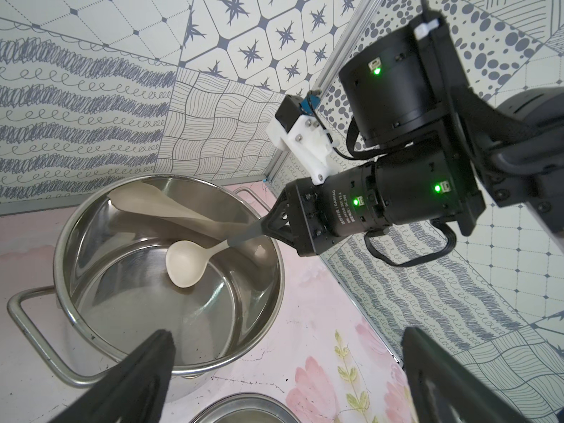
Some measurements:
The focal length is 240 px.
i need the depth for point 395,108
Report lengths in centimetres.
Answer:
The camera is 15.4 centimetres from point 395,108.
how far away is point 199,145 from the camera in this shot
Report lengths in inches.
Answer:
Depth: 22.5 inches.
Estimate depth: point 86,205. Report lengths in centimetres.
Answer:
About 27.7 centimetres from the camera.
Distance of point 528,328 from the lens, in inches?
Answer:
Roughly 18.6 inches from the viewpoint.
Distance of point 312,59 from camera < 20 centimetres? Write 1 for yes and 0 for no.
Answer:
0
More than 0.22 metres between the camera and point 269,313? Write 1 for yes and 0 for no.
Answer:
1
